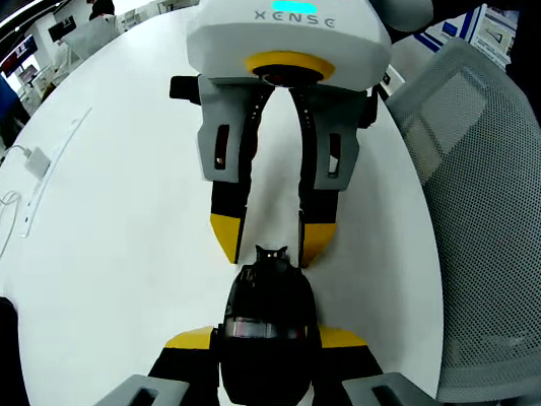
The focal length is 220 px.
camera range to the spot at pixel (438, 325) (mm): 140
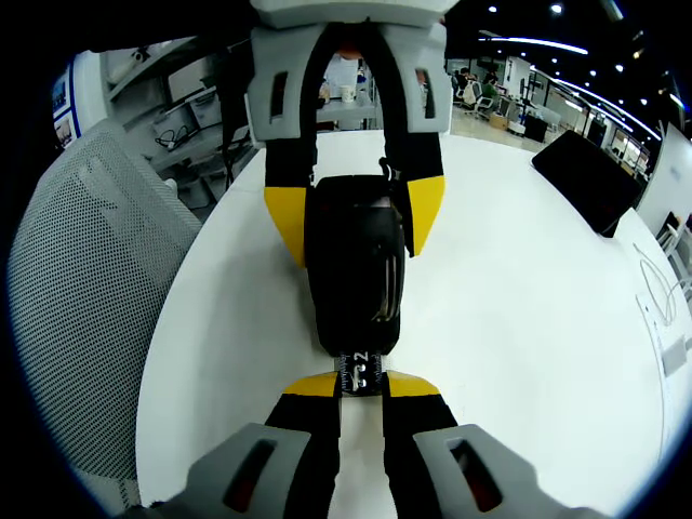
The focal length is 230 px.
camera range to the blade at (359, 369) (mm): 115
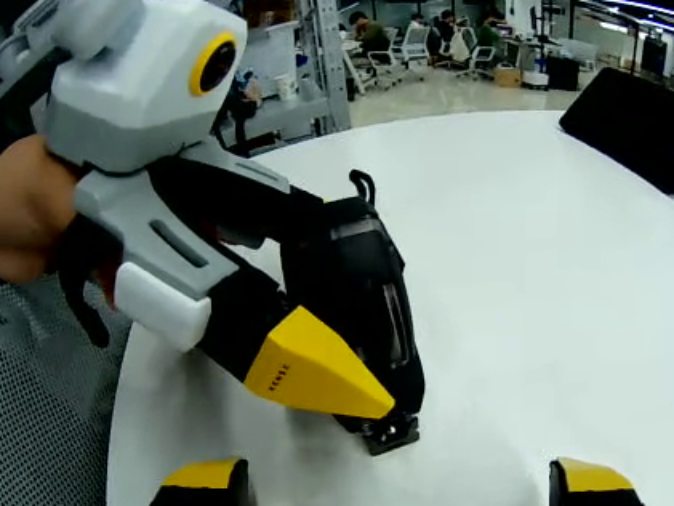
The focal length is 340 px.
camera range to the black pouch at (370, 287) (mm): 118
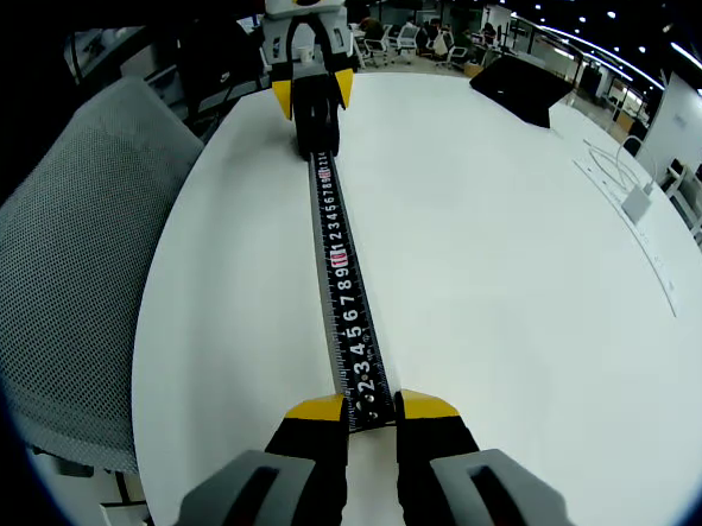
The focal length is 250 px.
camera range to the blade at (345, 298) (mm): 146
